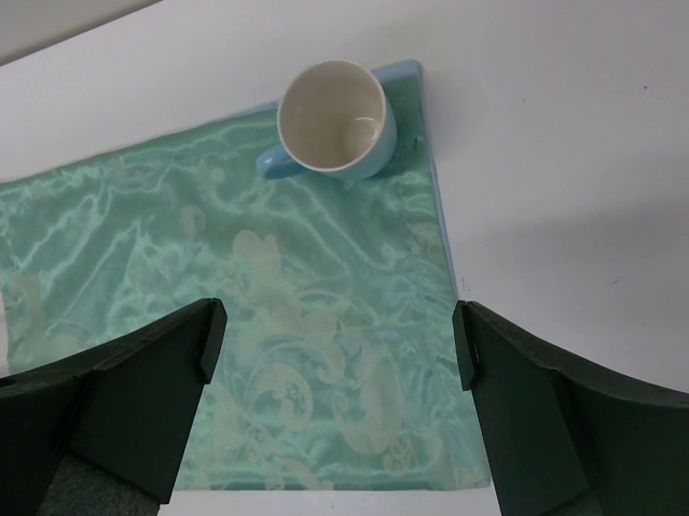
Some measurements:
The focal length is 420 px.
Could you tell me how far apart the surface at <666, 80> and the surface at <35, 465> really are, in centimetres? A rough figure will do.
44 centimetres
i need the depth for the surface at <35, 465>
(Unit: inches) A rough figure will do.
3 inches
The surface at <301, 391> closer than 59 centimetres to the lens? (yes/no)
yes
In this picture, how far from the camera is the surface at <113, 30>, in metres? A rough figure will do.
0.48 metres
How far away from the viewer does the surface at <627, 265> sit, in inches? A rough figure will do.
13 inches
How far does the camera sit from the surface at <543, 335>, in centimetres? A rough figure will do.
36 centimetres
